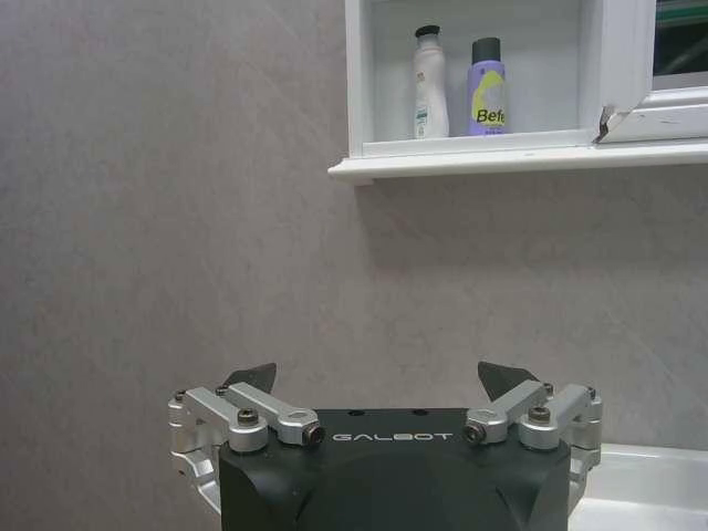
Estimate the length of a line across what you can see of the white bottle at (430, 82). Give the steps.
Real span ≈ 3.5 cm
Endpoints: (416, 82), (444, 82)
Span in pixels = 444 - 416 = 28 px
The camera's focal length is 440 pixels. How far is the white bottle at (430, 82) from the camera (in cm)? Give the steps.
Distance from the camera = focal length · real span / span in pixels = 440 · 3.5 / 28 = 55.0 cm
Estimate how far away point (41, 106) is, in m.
0.75
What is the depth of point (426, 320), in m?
0.62
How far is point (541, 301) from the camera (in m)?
0.58
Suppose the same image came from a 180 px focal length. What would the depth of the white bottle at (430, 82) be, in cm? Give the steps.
Distance from the camera = focal length · real span / span in pixels = 180 · 3.5 / 28 = 22.5 cm
